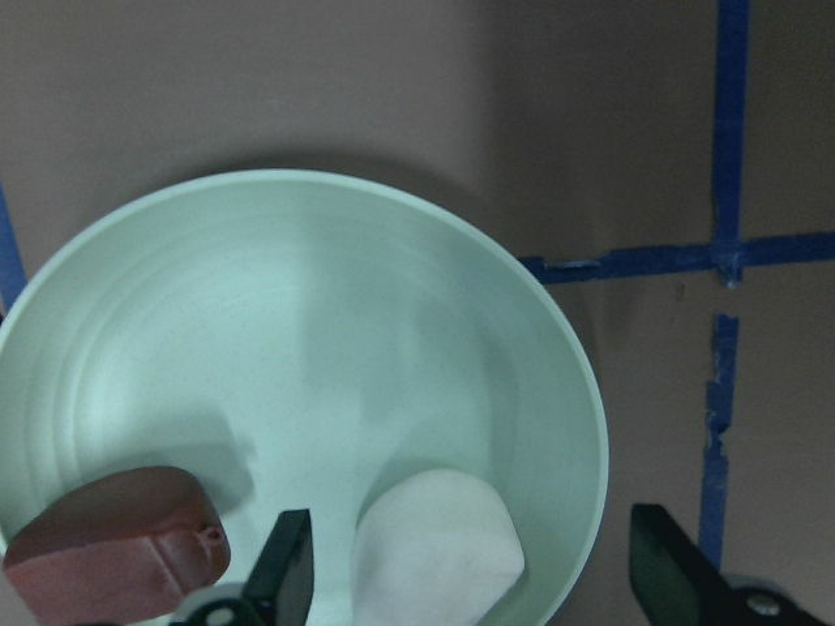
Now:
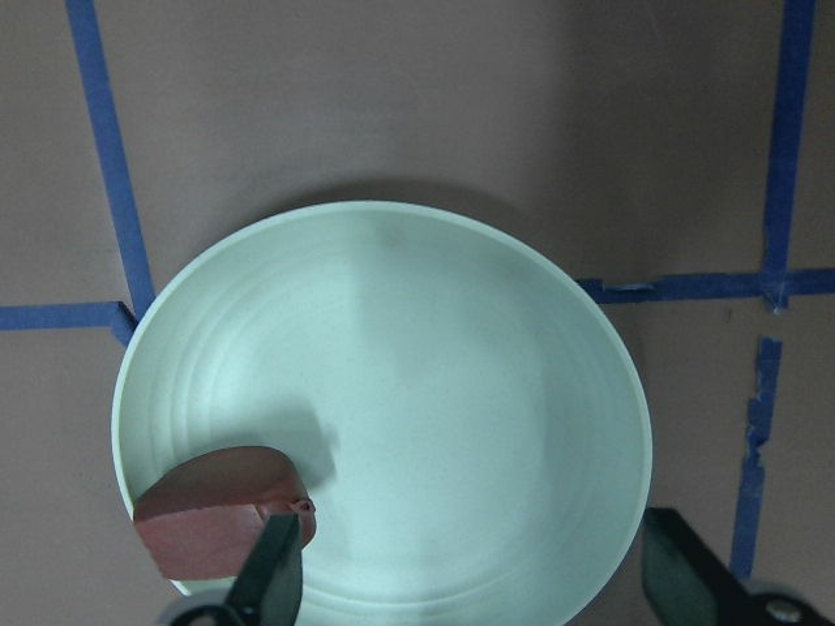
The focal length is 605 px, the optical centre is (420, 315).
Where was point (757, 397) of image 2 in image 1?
[716, 379]
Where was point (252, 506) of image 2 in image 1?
[146, 539]
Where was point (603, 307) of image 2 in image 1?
[548, 287]
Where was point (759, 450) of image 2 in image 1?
[721, 438]
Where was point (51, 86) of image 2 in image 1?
out of view
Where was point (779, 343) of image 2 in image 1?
[736, 320]
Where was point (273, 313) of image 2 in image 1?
[171, 310]
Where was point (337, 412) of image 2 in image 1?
[254, 423]
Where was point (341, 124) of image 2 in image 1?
[241, 87]
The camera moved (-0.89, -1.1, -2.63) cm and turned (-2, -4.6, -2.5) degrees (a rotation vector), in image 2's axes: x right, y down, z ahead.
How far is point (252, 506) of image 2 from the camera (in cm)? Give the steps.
In image 1: (146, 539)
Lens distortion: small
Corrected for the turn = (146, 539) rotated by (2, 4.6, 2.5) degrees = (197, 498)
Shift in x = 197 − 252 = -55 px
Pixels from centre = 197 − 420 = -223 px
Depth = (focal length × move right − pixels from centre × move ahead) ÷ shift = (605 × (-0.89) − (-223) × (-2.63)) ÷ (-55) = (-538.45 − 586.49) ÷ (-55) = -1124.94 ÷ (-55) = 20.5 cm
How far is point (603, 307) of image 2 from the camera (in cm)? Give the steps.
In image 1: (548, 287)
Lens distortion: small
Corrected for the turn = (548, 287) rotated by (2, 4.6, 2.5) degrees = (602, 272)
Shift in y = 272 − 307 = -35 px
Pixels from centre = 272 − 315 = -43 px
Depth = (focal length × move down − pixels from centre × move ahead) ÷ shift = (605 × (-1.1) − (-43) × (-2.63)) ÷ (-35) = (-665.5 − 113.09) ÷ (-35) = -778.59 ÷ (-35) = 22.2 cm
